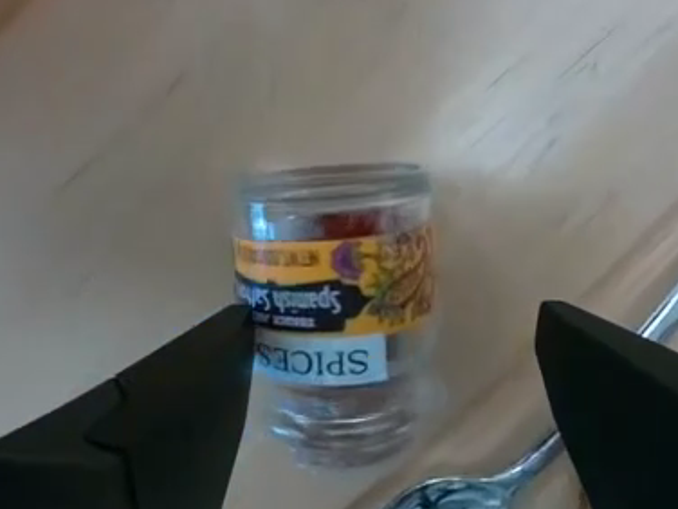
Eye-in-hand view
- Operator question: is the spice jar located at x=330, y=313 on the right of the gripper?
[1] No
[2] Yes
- 1
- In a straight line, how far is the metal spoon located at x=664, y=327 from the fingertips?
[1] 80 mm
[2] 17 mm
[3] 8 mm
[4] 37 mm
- 1
